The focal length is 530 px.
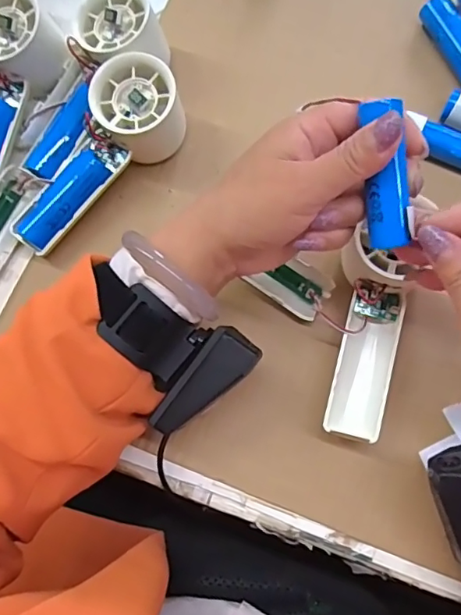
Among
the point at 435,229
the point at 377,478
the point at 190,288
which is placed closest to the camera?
the point at 435,229

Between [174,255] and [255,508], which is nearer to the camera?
[174,255]

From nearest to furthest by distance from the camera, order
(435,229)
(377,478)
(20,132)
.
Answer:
(435,229)
(377,478)
(20,132)

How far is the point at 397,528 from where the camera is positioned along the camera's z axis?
1.055 ft

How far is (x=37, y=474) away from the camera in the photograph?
285 millimetres

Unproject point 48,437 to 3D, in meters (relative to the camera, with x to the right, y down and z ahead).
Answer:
(-0.094, 0.067, 0.273)

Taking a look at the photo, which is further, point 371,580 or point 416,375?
point 371,580

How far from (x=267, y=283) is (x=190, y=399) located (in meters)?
0.098

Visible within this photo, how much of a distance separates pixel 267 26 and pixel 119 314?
292 mm

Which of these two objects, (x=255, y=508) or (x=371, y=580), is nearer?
(x=255, y=508)

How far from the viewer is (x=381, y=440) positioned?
13.11 inches

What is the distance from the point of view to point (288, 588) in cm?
39.2

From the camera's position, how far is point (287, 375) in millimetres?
353

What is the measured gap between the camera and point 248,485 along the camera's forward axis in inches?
13.12

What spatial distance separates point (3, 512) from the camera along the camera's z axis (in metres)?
0.277

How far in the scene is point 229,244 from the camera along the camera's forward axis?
27.3cm

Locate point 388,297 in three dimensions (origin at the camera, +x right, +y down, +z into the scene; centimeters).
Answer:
(10.2, -0.6, 33.6)

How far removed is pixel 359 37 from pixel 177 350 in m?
0.306

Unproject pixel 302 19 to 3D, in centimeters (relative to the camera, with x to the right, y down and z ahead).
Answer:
(5.9, -23.6, 43.1)

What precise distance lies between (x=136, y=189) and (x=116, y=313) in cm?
14.2

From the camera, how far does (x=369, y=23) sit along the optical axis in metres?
0.426

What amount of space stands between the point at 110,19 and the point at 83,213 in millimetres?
136

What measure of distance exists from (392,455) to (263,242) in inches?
6.42
